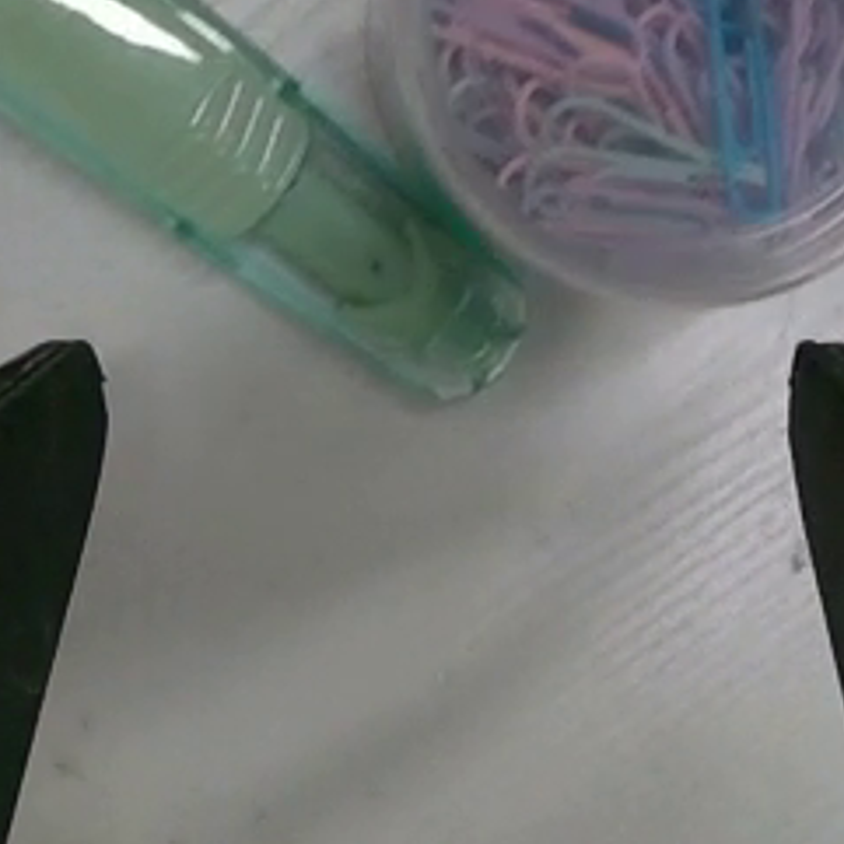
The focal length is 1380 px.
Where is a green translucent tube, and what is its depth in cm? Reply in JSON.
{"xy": [47, 12], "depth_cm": 16.5}
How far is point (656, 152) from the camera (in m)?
0.140
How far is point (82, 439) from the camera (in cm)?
14.6
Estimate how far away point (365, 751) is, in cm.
18.8
